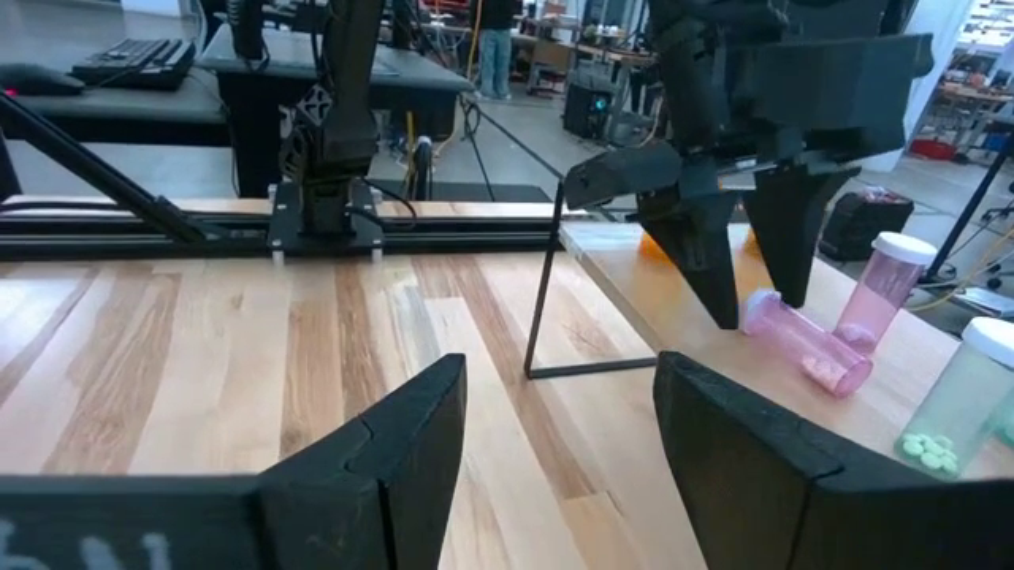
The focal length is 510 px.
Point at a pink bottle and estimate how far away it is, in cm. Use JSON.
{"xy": [829, 363], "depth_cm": 24.9}
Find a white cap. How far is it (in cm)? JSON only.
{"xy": [899, 246], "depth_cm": 25.9}
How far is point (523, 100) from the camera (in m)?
5.282
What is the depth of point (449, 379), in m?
0.089
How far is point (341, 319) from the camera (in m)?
0.493
